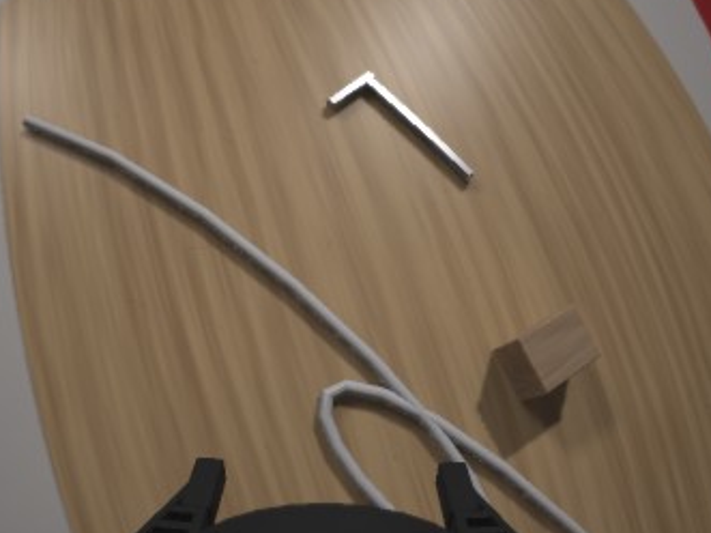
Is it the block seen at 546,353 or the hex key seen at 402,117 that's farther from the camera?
The hex key.

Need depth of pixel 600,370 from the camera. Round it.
24 cm.

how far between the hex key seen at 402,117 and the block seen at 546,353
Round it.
13 cm.

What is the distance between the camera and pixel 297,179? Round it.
24 cm.

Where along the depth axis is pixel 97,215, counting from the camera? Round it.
22 cm.

